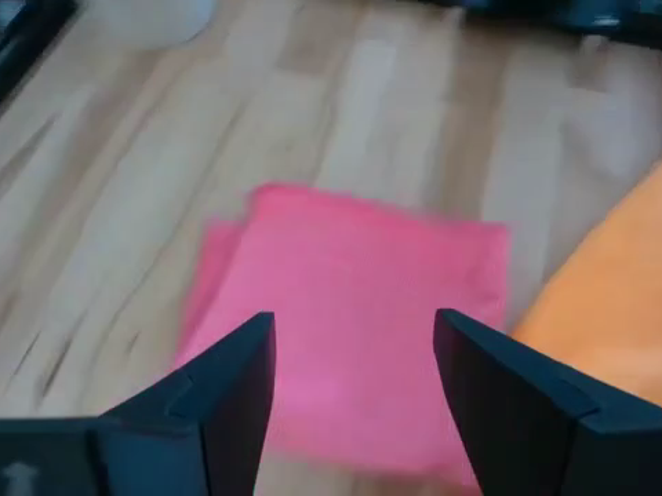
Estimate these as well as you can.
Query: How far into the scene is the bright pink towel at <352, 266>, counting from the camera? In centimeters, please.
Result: 27.0cm
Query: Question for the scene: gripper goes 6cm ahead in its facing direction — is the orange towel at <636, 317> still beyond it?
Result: yes
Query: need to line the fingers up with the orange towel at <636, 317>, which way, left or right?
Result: right
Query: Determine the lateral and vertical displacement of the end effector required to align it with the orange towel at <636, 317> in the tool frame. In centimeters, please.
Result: 16.0cm right; 5.6cm down
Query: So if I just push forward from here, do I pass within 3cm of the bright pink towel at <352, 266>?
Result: no
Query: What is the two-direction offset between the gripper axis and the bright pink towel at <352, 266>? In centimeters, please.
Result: 1.4cm right; 4.5cm down
